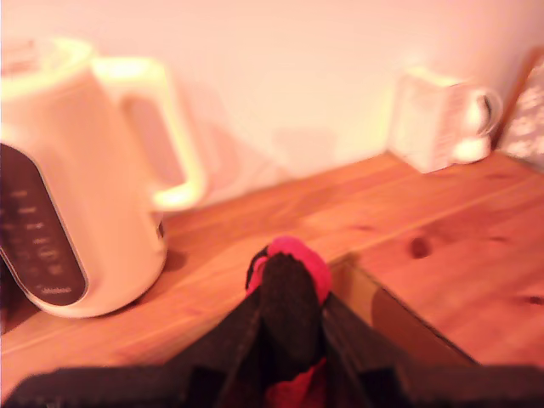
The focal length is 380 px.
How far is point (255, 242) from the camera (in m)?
0.513
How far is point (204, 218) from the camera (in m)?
0.556
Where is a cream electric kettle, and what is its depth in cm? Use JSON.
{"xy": [86, 201], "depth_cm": 33.2}
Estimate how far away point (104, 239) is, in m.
0.361
